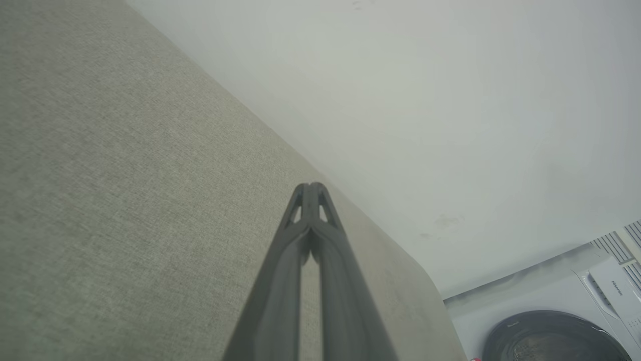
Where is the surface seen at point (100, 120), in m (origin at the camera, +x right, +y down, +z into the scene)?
(-0.178, -0.040, 0.193)

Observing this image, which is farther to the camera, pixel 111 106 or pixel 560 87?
pixel 560 87

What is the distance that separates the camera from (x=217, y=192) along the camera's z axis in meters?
0.24

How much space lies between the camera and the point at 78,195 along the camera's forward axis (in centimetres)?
15.3

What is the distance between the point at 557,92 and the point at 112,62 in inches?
36.06

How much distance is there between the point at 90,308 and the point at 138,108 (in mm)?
175

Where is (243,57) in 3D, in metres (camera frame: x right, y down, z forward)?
(-0.177, -0.259, 0.566)

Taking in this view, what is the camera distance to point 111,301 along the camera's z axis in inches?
5.41

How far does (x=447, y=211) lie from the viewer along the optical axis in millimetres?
833

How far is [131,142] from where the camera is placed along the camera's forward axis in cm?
20.4

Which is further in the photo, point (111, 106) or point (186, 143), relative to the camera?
point (186, 143)

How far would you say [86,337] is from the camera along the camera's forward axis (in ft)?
0.40

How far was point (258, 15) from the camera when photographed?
0.52 m

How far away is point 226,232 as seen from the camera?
0.22 metres

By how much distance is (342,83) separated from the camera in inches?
23.56

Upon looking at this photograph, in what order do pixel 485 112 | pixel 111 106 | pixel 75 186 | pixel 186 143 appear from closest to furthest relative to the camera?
pixel 75 186 < pixel 111 106 < pixel 186 143 < pixel 485 112

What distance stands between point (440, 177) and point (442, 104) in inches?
9.28

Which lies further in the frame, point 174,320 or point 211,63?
point 211,63

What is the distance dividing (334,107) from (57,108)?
52.5cm

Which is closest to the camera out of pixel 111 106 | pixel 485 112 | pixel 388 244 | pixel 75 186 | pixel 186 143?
pixel 75 186

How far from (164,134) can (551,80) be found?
84.7cm

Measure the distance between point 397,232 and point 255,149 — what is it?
70.6 centimetres

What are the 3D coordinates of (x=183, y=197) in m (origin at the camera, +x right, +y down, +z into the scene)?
(-0.118, 0.024, 0.210)
